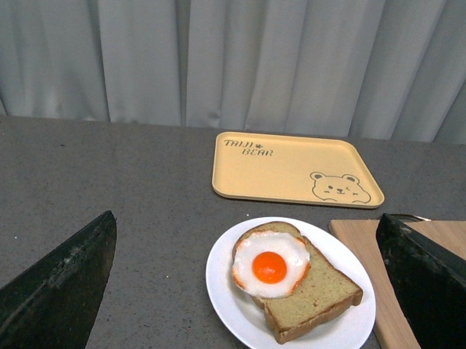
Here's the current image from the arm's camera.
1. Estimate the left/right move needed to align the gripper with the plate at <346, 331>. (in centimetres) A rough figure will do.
right 13 centimetres
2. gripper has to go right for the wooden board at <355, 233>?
yes
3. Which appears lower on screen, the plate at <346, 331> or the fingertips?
the plate at <346, 331>
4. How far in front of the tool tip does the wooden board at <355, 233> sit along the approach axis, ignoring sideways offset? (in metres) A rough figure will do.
approx. 0.28 metres
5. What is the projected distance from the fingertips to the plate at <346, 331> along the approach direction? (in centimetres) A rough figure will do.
approx. 12 centimetres
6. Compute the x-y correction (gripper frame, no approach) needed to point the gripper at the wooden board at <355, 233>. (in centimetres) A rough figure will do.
right 20 centimetres, down 26 centimetres
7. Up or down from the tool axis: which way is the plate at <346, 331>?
down
